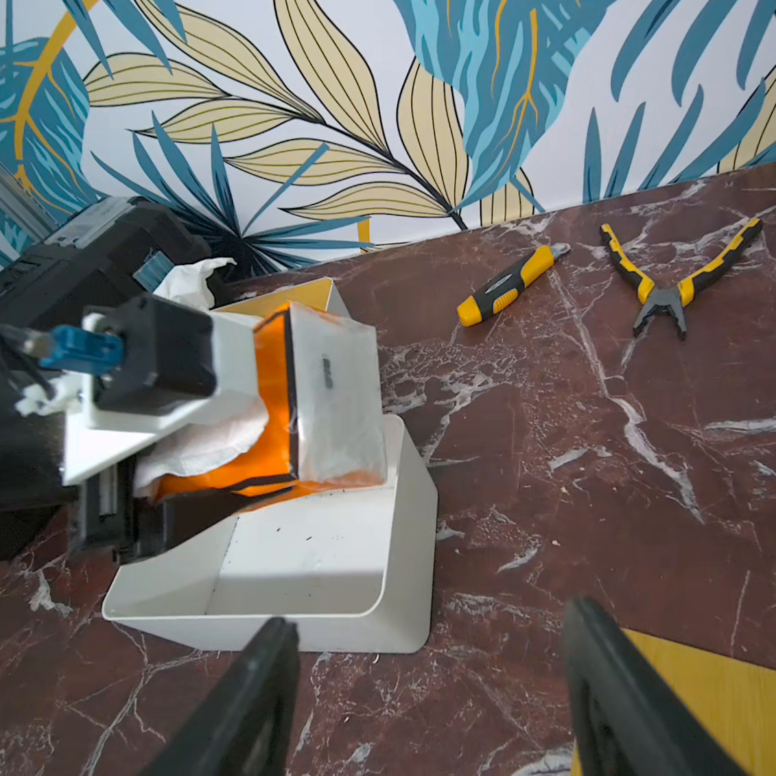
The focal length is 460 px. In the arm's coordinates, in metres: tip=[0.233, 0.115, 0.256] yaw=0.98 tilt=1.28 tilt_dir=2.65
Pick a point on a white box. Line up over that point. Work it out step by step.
White box: at (327, 560)
Spot straight below the gripper: below the image
Error right in the image ≈ -0.175 m
Error up in the image ≈ 0.139 m
Image right, in the arm's axes = (cos(yaw), sin(yaw)) = (cos(0.98), sin(0.98)) = (0.557, 0.830)
Image up, in the arm's axes = (-sin(yaw), cos(yaw)) = (-0.830, 0.557)
Move = error right · image right + error up · image up = -0.175 · (0.557, 0.830) + 0.139 · (-0.830, 0.557) = (-0.213, -0.068) m
New position = tip + move = (0.233, 0.115) + (-0.213, -0.068) = (0.020, 0.047) m
Distance to move = √((-0.213)² + (-0.068)²) = 0.224 m
Lined up before the move (within 0.02 m)? 0.224 ≥ 0.02, so no
